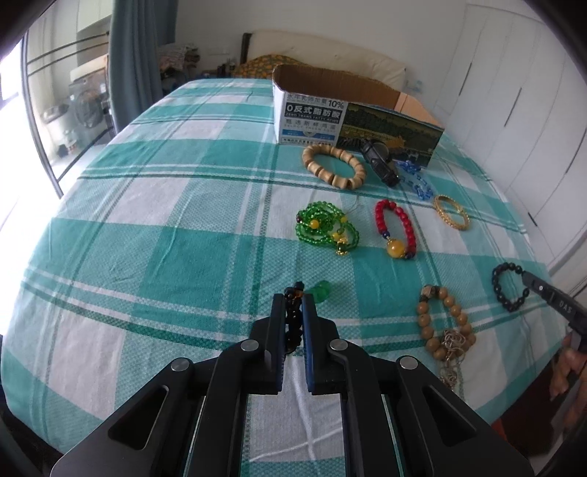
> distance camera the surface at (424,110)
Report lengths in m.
0.336 meters
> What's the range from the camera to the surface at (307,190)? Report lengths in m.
0.241 meters
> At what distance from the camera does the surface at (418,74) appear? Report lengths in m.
1.781 meters
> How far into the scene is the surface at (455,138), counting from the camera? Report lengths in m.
1.851 meters
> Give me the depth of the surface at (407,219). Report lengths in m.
0.228 meters
